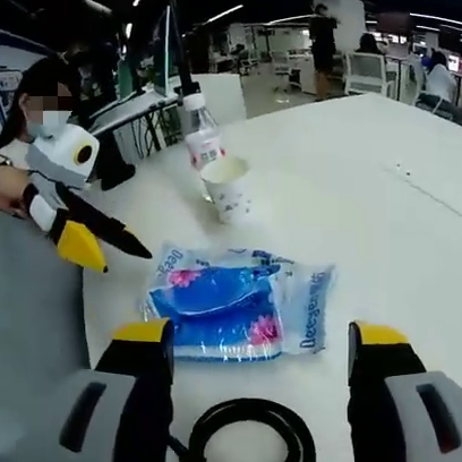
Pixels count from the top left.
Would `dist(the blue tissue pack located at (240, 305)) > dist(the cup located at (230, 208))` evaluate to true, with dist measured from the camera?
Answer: No
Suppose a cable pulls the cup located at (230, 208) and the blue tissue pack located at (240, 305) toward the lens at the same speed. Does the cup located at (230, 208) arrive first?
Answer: No
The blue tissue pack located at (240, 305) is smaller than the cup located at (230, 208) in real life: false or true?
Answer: False
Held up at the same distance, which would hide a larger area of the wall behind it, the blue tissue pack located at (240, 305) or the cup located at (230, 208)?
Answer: The blue tissue pack
